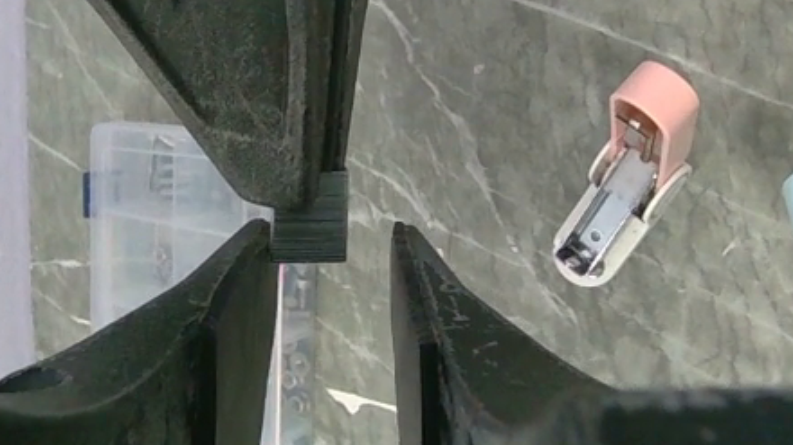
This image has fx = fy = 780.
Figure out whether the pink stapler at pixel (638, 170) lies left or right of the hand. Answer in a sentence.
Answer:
Relative to the gripper, the pink stapler at pixel (638, 170) is on the right.
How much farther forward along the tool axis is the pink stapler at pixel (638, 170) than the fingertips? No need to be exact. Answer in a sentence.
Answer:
Moving straight along its axis, the tool tip reaches the level of the pink stapler at pixel (638, 170) after 9cm.
